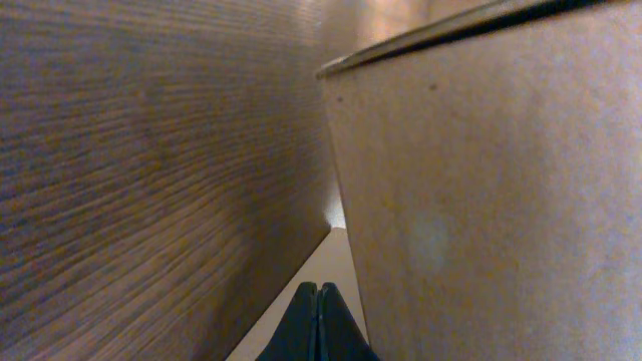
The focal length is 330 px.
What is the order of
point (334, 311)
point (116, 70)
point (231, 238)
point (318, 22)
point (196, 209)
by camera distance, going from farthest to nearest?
point (318, 22)
point (231, 238)
point (196, 209)
point (116, 70)
point (334, 311)

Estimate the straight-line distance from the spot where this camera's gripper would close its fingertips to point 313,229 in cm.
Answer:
14.8

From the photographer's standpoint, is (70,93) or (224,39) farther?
(224,39)

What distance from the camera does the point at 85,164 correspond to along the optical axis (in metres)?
0.09

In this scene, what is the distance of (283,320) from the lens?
0.07 metres

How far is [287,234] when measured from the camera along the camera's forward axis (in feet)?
0.68

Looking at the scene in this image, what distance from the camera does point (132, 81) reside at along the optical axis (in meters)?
0.10

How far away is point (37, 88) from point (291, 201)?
14.1 cm

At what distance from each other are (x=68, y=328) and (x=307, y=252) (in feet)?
0.52

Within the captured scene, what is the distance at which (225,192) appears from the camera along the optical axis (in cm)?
14.6

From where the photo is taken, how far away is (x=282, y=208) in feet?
0.64

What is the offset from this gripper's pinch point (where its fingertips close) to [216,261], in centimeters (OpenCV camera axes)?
(-4.7, 0.2, 5.1)

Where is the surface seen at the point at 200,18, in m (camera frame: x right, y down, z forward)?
(-0.046, -0.061, 0.121)

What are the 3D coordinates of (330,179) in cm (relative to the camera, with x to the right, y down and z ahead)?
(0.7, -0.1, 26.5)

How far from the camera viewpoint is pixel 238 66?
0.473ft

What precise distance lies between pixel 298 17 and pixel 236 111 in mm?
80

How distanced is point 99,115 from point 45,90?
0.01 m

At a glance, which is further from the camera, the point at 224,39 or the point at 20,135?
the point at 224,39

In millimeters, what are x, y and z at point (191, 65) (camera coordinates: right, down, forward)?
(-48, -43, 120)

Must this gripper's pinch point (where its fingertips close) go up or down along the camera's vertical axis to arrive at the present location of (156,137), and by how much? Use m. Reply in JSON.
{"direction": "up", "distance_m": 0.049}

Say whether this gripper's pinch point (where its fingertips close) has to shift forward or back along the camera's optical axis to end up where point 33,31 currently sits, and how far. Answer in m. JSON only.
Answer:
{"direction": "back", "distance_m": 0.020}

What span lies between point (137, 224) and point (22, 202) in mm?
33

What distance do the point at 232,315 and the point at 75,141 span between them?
11.0 cm

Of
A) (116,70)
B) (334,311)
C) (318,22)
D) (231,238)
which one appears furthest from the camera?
(318,22)

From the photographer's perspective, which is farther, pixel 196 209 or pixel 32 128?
pixel 196 209

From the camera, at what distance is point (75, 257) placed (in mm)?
90

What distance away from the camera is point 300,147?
0.686 feet
